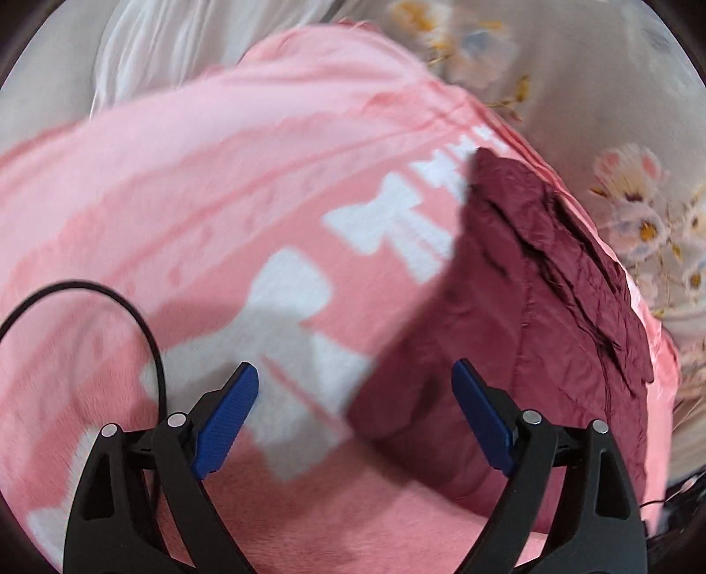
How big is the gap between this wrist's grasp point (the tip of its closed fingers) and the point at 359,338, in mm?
14

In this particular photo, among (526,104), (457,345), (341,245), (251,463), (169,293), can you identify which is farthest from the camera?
(526,104)

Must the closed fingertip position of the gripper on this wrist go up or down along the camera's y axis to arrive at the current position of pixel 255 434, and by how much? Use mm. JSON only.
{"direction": "down", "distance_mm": 27}

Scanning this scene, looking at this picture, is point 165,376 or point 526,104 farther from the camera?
point 526,104

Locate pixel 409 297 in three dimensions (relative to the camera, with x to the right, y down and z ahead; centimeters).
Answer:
(3.6, 0.6, 16.7)

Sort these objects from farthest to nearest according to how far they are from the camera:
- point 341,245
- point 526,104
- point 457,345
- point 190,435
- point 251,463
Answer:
point 526,104, point 341,245, point 457,345, point 251,463, point 190,435

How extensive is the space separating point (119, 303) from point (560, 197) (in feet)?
1.926

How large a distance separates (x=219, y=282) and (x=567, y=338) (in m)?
0.284

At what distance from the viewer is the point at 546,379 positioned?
15.6 cm

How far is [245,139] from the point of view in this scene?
200mm

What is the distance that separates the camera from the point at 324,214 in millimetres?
180

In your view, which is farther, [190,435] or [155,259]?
[155,259]

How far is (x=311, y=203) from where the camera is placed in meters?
0.181

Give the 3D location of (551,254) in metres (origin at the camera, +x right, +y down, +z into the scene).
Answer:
(0.239, -0.040, 0.259)

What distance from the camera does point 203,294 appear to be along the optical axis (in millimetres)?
122

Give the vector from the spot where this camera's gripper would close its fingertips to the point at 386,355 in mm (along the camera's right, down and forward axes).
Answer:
(19, 1, 10)

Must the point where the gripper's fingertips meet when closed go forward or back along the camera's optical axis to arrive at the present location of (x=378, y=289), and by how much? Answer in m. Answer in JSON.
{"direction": "forward", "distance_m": 0.031}

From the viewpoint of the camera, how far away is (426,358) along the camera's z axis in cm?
14.0

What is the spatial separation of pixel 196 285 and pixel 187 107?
8.79 inches

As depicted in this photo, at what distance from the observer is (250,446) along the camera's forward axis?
0.094 m

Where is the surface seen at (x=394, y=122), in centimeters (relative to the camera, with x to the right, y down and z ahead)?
(6.1, -23.7, 33.5)

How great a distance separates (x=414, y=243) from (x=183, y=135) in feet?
0.723

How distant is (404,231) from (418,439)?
145 mm

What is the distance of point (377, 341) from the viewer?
143mm

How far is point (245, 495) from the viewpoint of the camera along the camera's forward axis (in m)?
0.082

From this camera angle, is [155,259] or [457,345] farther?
[457,345]
